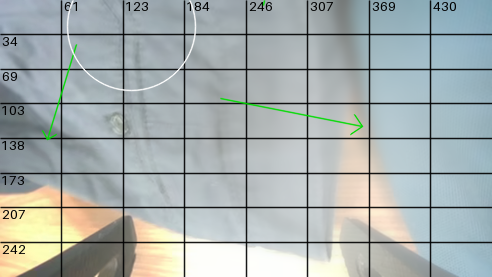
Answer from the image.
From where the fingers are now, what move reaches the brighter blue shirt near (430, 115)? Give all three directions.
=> Right: 7.0cm, up: 4.0cm and forward: 1.6cm.
